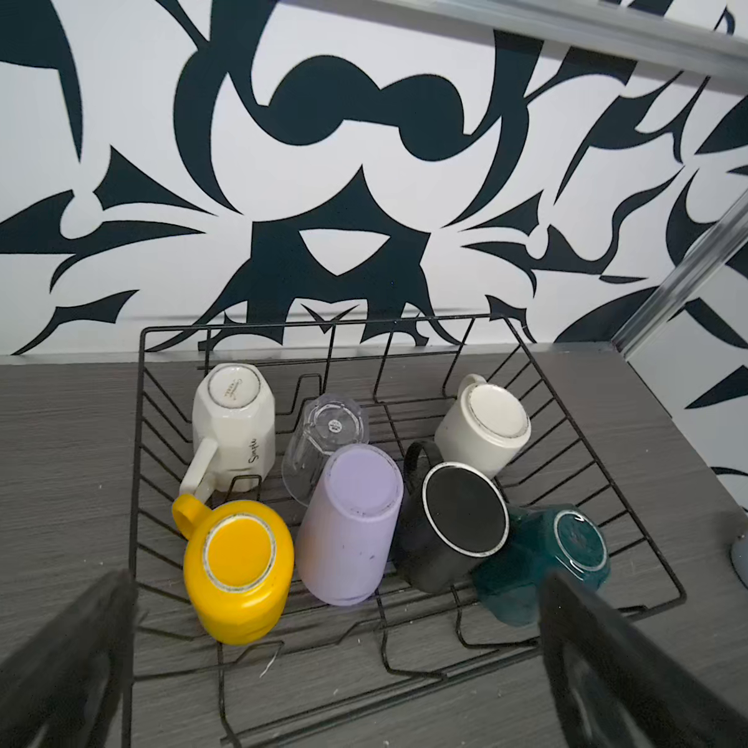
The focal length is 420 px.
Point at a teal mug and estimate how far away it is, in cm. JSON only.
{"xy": [556, 538], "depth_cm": 34.6}
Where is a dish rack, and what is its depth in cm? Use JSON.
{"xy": [340, 663], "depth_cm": 37.7}
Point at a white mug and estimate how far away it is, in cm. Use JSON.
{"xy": [485, 429], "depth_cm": 44.5}
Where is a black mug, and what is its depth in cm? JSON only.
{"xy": [452, 528], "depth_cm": 34.9}
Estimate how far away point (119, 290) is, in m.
0.505
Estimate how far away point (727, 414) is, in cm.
66.6
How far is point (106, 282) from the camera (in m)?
0.494
